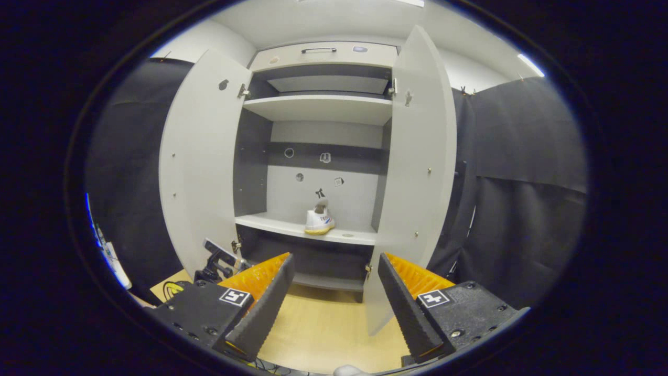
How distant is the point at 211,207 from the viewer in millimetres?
378

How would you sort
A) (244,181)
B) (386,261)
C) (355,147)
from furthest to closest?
(355,147) > (244,181) > (386,261)

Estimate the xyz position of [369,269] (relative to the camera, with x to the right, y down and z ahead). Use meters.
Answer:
(0.104, 0.273, 0.437)

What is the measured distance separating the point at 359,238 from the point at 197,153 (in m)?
0.522

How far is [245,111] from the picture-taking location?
1.525 feet

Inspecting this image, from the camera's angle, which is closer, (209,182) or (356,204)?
(209,182)

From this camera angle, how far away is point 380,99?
15.51 inches

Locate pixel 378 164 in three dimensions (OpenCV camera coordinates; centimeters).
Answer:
(18.8, -11.1, 68.1)

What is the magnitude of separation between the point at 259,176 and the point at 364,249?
1.980 feet

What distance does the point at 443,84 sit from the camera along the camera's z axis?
0.141 m

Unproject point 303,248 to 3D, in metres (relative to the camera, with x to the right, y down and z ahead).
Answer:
(-0.138, 0.309, 0.707)

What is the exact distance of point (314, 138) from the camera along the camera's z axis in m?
0.696

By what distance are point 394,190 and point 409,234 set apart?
0.144m

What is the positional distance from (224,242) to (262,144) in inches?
18.19

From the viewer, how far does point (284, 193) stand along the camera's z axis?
0.749m

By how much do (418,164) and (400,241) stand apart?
155mm

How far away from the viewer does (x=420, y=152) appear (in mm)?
231

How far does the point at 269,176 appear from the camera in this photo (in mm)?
744

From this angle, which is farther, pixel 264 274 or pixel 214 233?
pixel 214 233

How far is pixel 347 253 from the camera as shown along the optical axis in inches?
27.45

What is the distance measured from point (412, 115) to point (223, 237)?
2.013 feet

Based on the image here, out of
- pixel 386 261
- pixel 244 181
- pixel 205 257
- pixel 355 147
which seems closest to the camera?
pixel 386 261

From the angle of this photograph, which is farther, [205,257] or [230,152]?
[230,152]
